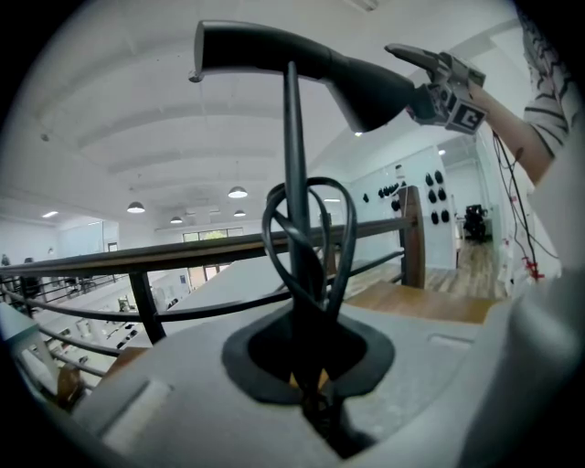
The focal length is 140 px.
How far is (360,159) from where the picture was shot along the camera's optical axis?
11.449 ft

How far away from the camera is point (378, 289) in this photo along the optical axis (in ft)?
1.791

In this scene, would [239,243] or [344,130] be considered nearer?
[239,243]

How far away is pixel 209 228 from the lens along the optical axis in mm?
5949

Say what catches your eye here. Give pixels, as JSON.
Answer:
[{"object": "stem", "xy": [295, 182]}]

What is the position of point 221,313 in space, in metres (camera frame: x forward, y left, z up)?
(0.420, 0.271, -0.296)

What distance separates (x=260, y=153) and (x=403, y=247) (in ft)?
13.997

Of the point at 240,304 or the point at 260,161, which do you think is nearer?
the point at 240,304

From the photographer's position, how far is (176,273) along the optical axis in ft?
15.836

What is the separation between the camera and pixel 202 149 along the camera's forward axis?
9.730 feet

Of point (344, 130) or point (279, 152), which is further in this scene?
point (279, 152)

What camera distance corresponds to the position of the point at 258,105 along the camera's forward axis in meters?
2.280

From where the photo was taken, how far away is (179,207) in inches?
196.34

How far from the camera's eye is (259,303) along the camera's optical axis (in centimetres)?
47.6

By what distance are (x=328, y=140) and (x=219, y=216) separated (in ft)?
19.050

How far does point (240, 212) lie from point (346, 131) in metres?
5.519

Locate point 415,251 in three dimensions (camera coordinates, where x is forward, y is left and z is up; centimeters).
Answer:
(99.3, -104.5, -17.4)

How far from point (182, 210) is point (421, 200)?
816.0cm
